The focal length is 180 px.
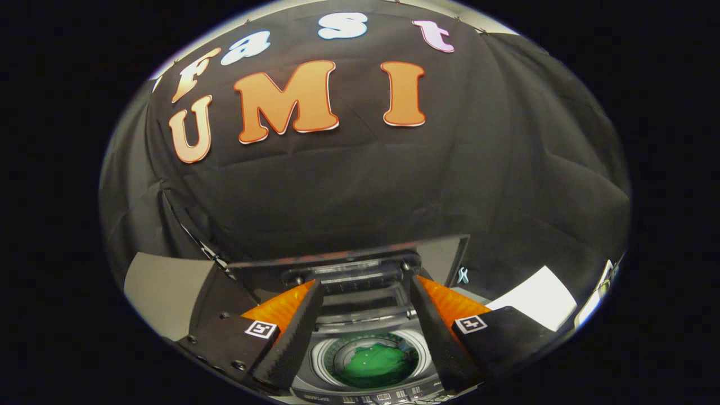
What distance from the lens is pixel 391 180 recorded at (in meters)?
0.719

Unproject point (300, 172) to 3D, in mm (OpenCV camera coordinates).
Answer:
(-247, -163, 666)

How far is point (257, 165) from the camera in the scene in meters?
0.625

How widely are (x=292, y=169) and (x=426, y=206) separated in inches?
23.41

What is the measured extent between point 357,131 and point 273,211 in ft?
1.712

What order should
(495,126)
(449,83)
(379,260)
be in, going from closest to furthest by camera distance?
(379,260), (449,83), (495,126)

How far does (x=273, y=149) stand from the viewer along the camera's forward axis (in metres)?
0.599

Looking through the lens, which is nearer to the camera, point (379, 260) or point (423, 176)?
point (379, 260)

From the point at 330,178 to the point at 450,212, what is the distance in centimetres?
57.9

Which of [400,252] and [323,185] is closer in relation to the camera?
[400,252]

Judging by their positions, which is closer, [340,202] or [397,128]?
[397,128]

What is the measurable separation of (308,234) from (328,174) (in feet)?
1.132

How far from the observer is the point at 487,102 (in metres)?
0.546

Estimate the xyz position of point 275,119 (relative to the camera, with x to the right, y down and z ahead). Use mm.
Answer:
(-318, -374, 533)

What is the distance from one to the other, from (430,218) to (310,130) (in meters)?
0.675

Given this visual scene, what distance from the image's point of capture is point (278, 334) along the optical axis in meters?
0.066

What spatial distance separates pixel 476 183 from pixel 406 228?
1.377ft

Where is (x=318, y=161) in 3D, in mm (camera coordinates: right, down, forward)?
(-169, -208, 648)

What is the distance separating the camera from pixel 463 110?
57.5 centimetres

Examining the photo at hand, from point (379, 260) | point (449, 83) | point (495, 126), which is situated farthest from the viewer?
point (495, 126)

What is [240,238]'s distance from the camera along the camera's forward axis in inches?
32.56

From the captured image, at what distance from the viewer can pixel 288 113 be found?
1.737ft

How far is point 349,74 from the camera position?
0.480 metres
